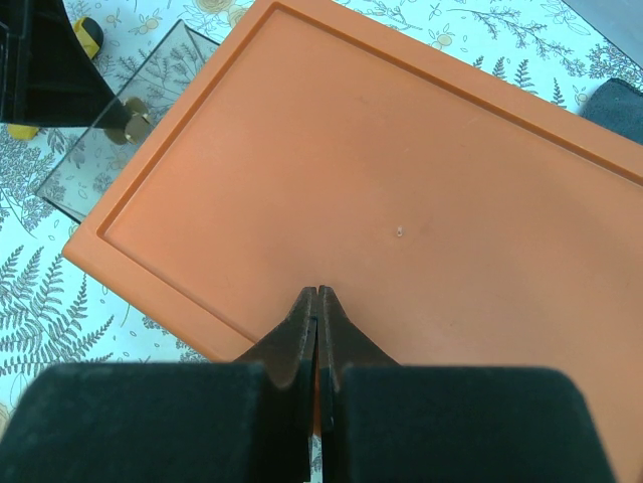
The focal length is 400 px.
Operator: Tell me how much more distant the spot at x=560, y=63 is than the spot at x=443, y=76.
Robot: Approximately 16.5 cm.
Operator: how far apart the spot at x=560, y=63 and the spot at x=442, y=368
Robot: Somewhere around 39.2 cm.
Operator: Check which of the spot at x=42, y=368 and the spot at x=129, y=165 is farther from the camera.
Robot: The spot at x=42, y=368, I'd say.
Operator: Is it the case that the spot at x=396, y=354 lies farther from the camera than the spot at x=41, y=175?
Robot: No.
